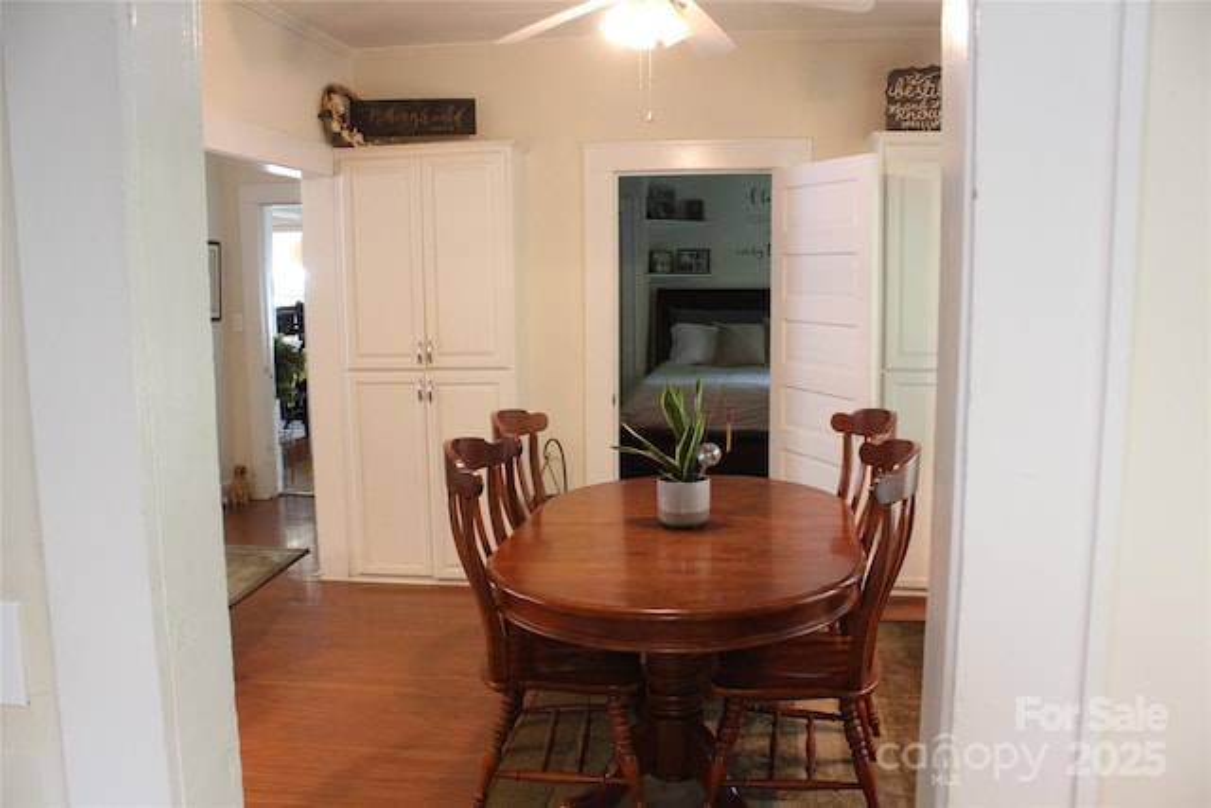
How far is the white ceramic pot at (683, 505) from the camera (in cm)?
248.2
